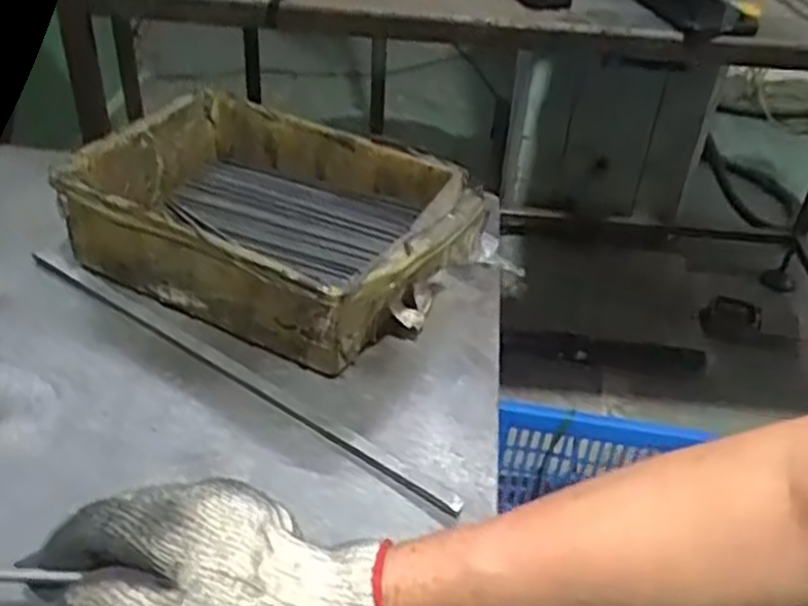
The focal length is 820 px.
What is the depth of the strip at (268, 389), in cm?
52.6
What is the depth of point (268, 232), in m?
0.556
